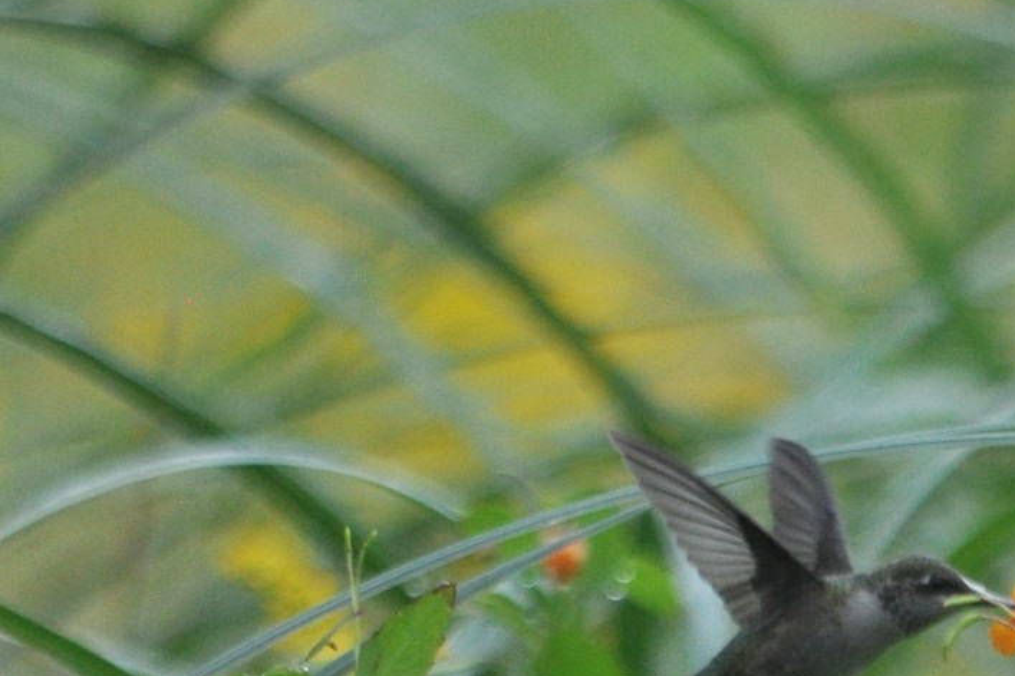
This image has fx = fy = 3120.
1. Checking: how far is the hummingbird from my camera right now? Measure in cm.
around 56.9 cm
